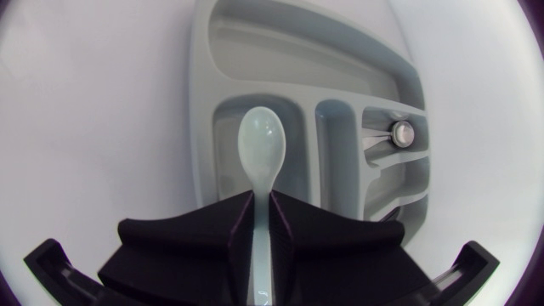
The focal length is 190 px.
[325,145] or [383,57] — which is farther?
[383,57]

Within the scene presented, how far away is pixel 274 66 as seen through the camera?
15.7 cm

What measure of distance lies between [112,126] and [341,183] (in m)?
0.178

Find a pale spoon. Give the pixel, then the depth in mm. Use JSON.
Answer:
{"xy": [261, 148], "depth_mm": 98}

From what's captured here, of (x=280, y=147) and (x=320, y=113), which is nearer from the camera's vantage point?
(x=280, y=147)

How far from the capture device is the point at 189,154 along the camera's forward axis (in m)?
0.123

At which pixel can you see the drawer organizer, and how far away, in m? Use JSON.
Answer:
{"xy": [201, 111], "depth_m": 0.097}

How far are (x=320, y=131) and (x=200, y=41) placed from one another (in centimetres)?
11.7

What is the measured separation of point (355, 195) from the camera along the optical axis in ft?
0.461

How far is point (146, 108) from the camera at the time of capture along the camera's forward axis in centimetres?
11.0

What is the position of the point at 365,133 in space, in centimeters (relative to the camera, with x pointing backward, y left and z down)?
(-21.2, -12.3, -1.2)

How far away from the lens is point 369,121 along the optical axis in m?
0.216

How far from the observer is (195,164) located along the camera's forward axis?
0.097 metres

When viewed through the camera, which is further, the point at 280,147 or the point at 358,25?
the point at 358,25

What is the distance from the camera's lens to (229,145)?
129 millimetres

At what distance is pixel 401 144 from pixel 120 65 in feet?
1.171

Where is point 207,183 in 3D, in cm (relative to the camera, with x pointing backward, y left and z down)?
(-9.8, 3.0, 2.1)

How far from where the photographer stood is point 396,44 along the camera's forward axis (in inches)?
13.69

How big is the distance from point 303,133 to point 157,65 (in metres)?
0.112
